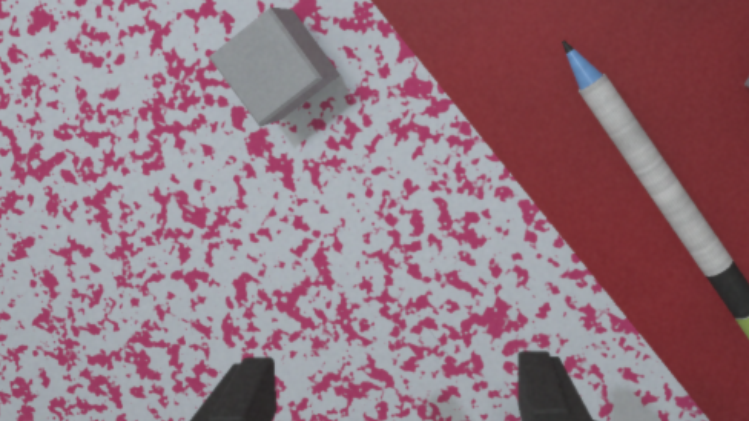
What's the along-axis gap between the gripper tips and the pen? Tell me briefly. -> Around 7.1 cm forward.
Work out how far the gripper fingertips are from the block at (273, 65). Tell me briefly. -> Something like 10.9 cm.
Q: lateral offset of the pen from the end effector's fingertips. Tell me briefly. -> About 8.2 cm to the right, I think.
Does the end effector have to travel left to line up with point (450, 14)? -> No.
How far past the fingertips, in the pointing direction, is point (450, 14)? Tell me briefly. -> 9.3 cm from the fingertips.
